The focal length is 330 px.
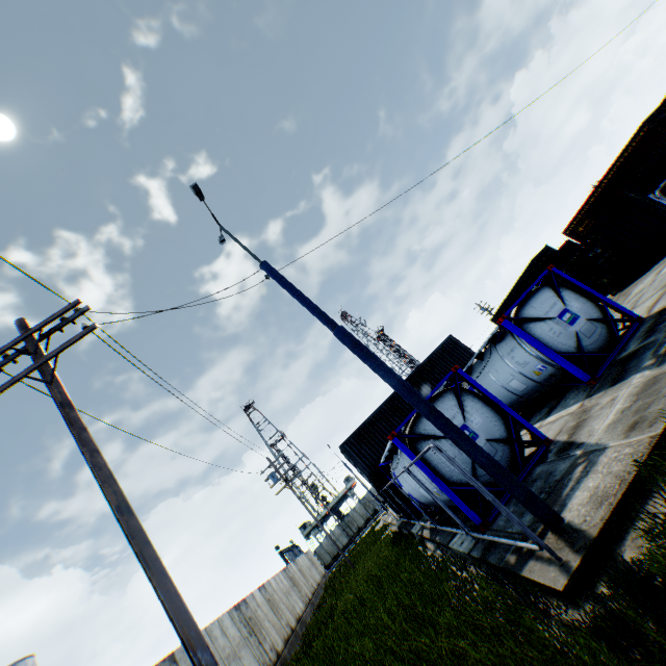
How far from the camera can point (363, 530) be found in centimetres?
5175

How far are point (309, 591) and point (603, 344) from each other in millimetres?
27849

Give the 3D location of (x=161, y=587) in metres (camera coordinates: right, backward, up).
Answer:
(-2.39, -4.66, -3.56)

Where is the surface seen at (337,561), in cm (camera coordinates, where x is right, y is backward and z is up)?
(68, -4866, -3338)

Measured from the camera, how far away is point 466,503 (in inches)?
333

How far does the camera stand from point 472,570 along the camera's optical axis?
721 centimetres

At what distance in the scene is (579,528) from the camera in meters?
4.76

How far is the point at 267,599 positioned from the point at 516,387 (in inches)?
708

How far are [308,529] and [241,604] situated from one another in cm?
5031

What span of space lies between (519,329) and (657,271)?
855cm

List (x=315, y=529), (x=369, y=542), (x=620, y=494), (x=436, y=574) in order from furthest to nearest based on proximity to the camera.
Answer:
(x=315, y=529) > (x=369, y=542) > (x=436, y=574) > (x=620, y=494)

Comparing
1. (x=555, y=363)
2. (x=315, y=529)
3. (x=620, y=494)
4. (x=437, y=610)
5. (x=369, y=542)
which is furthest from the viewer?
(x=315, y=529)

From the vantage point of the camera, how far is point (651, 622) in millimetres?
2820

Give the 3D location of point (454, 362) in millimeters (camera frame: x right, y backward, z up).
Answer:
(9136, -25094, -2235)

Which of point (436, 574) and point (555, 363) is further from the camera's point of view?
point (555, 363)

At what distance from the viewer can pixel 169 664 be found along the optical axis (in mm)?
9852

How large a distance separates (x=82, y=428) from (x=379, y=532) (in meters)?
26.9

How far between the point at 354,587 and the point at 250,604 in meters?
5.47

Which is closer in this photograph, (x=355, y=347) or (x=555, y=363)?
(x=355, y=347)

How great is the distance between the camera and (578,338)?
9969mm

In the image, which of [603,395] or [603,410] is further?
[603,395]

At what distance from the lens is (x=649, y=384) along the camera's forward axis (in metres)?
6.33

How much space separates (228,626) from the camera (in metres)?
13.7
